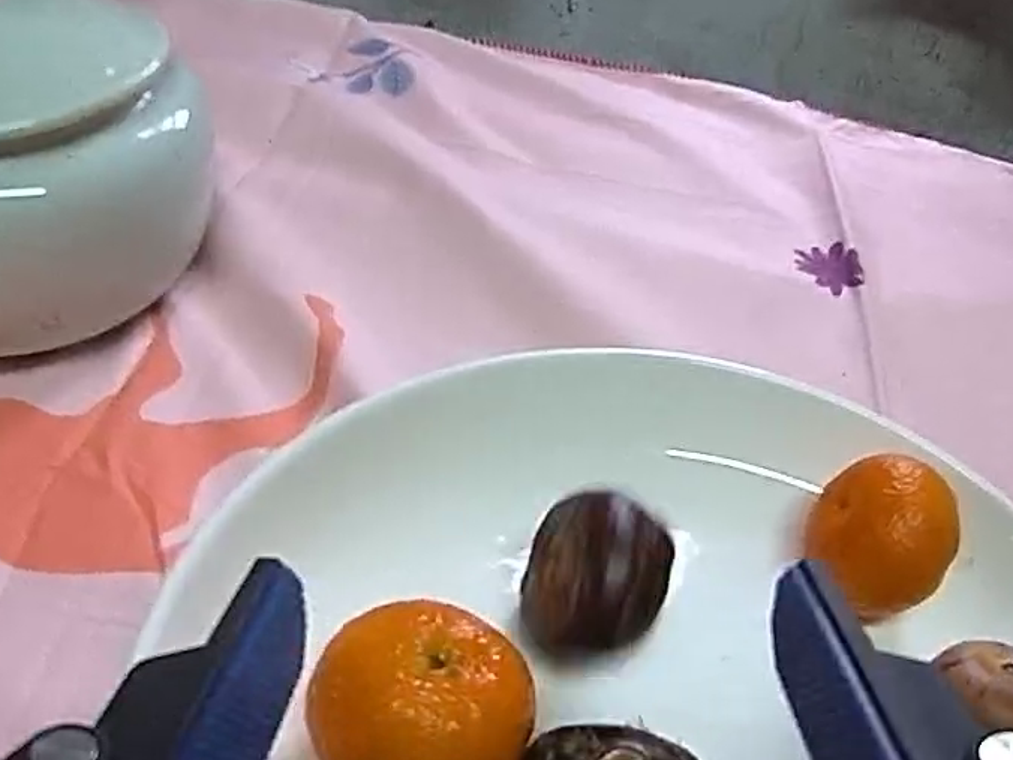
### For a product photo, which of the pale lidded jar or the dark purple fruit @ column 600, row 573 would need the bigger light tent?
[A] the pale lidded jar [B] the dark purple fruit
A

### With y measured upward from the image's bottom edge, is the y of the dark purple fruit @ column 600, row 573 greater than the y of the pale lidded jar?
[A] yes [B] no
B

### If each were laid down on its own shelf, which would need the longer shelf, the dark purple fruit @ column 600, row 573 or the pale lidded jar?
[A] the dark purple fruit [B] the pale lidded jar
B

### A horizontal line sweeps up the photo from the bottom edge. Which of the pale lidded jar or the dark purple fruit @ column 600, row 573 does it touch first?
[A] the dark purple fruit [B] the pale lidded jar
A

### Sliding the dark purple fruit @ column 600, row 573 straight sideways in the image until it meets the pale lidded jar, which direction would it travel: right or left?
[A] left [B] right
A

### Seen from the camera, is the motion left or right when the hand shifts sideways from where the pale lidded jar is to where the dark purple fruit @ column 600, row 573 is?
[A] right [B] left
A

